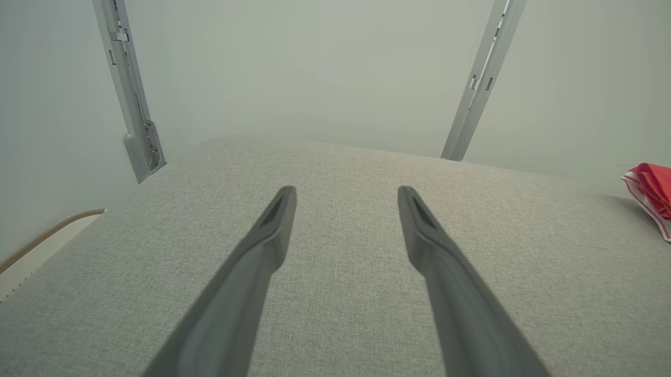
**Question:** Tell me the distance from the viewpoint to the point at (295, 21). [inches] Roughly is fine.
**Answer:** About 26 inches

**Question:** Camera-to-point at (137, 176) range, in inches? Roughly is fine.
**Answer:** About 31 inches

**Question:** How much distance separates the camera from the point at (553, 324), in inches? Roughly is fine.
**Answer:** About 9 inches

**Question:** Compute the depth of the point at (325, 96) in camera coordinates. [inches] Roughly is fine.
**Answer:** About 30 inches

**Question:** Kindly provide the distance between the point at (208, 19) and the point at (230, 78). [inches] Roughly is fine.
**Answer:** About 6 inches

